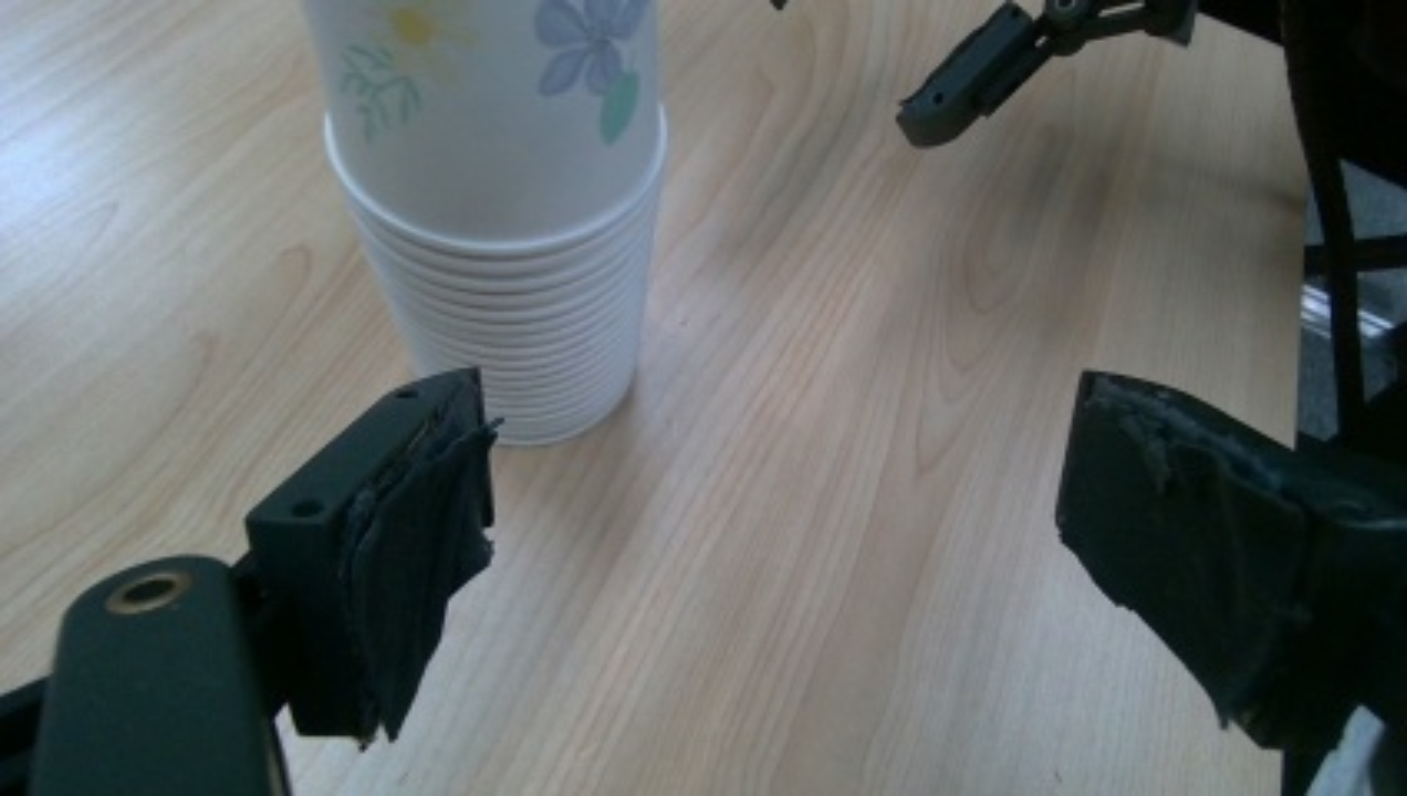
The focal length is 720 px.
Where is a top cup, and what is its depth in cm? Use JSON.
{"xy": [496, 131], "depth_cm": 12.1}
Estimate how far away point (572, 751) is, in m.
0.186
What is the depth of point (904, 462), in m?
0.240
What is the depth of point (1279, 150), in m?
0.353
